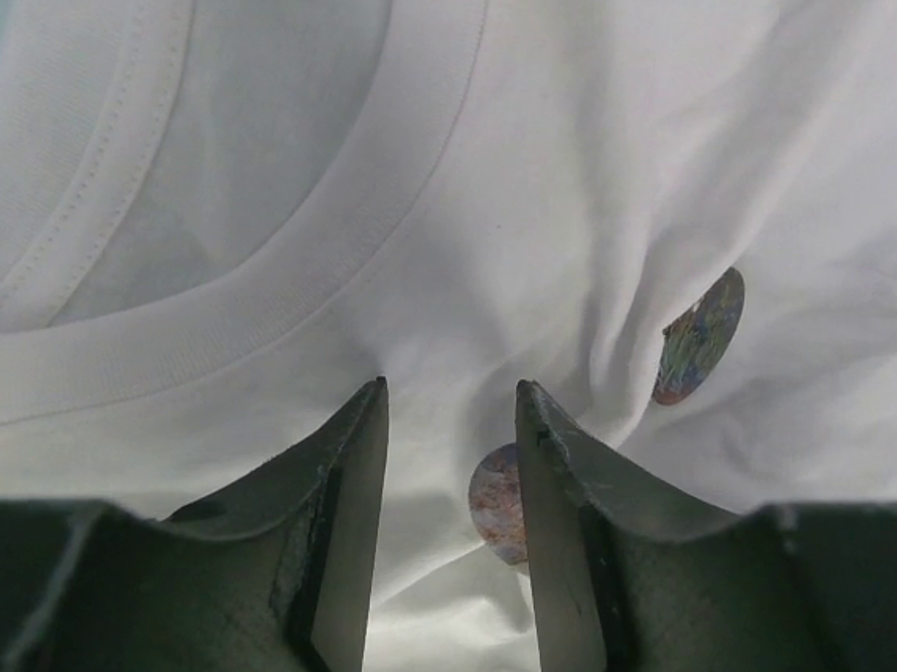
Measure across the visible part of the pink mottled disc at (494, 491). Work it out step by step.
Real size ≈ 3.1 cm
Opposite edges: (491, 454), (501, 557)
Apparent size = √((501 − 491)² + (557 − 454)²) = 103 px
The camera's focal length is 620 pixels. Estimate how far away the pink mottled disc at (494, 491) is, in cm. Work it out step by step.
Depth = focal length × real size / apparent size = 620 × 3.1 / 103 = 18.7 cm
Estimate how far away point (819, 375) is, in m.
0.227
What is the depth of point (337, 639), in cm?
8.7
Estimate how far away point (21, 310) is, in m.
0.112
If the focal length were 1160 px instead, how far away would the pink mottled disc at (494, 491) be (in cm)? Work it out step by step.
Depth = focal length × real size / apparent size = 1160 × 3.1 / 103 = 34.9 cm
